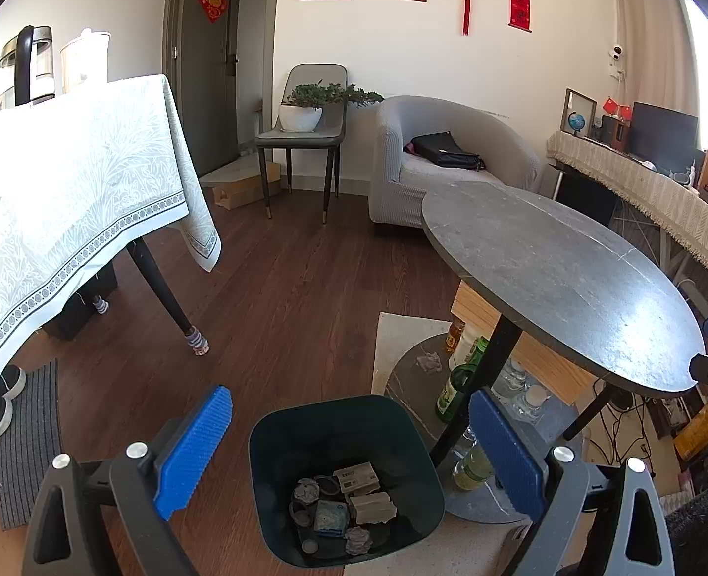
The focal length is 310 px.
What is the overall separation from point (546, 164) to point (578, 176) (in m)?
0.253

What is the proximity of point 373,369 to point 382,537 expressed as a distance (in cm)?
44.6

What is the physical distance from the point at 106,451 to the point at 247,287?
2.419 ft

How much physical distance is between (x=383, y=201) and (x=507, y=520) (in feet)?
3.828

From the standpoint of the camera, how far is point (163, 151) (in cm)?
41.9

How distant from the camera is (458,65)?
4.270ft

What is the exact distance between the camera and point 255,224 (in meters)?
1.465

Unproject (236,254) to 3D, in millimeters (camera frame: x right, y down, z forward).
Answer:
(-498, -146, 1222)

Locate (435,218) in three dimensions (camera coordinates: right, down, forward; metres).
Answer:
(0.094, -0.081, 0.339)

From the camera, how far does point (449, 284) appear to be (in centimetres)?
115.0

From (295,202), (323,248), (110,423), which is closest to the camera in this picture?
(110,423)

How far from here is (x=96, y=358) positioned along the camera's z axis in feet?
2.305

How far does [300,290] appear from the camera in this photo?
105.8 centimetres

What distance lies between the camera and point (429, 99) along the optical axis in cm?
138.9

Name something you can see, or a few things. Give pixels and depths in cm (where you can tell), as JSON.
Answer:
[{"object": "round grey table", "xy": [547, 272], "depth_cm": 26.7}, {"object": "grey armchair", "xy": [449, 116], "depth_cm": 140.7}, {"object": "cloth-covered table", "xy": [69, 198]}, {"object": "table leg", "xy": [495, 357], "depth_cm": 28.6}, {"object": "dark green trash bin", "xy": [302, 434], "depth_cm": 43.6}, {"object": "plant", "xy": [306, 118], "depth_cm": 131.7}]

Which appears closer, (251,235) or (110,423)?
(110,423)

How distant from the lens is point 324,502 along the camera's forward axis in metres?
0.470

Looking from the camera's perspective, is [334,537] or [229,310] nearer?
[334,537]
